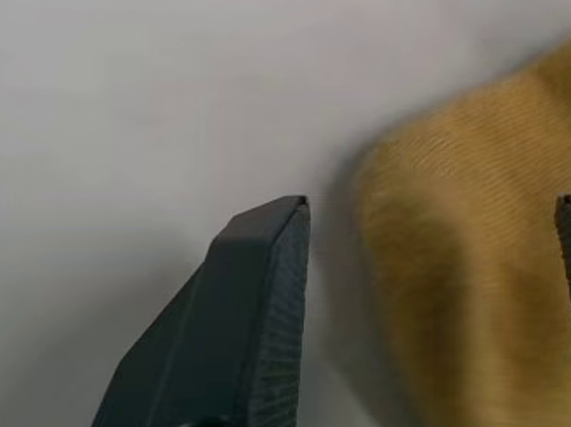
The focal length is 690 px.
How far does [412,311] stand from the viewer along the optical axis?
11.8 cm

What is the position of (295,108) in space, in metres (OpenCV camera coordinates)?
(0.002, -0.020, 0.133)

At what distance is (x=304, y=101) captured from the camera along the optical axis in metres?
0.134

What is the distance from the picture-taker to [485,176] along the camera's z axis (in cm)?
13.7

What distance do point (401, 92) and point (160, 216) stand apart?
57mm

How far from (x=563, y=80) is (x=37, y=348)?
0.386 feet

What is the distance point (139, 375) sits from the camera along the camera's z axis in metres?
0.069

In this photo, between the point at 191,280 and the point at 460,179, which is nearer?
the point at 191,280

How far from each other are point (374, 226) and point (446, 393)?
0.106ft

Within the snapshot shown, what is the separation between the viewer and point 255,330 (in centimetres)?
6.9

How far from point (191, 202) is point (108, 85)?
0.094 ft

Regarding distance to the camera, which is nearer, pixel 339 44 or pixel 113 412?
pixel 113 412

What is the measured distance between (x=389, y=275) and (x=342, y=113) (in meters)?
0.034

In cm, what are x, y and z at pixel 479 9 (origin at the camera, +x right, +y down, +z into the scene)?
(4.7, -5.0, 16.1)

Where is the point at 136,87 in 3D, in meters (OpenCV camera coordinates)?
(-0.027, -0.023, 0.129)

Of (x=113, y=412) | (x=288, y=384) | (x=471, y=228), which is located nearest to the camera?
(x=113, y=412)

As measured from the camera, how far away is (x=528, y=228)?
13.4 cm

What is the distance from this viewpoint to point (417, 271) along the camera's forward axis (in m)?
0.120

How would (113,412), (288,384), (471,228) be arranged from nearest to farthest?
(113,412), (288,384), (471,228)

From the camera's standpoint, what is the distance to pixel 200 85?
5.20 inches

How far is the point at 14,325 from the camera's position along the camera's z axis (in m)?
0.102

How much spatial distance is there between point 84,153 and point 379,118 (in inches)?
2.17

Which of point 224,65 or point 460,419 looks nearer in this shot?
point 460,419
